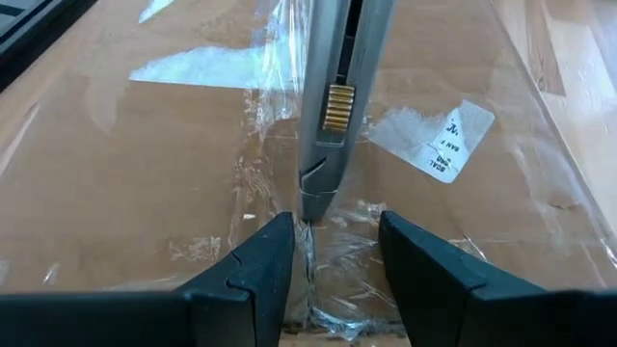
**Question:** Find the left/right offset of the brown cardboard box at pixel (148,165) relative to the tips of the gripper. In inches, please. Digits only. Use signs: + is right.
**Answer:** -3.3

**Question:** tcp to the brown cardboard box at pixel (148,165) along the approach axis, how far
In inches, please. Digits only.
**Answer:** 1.6

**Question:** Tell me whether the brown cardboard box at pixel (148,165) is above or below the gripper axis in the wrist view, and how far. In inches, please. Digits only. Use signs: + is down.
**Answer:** -0.4

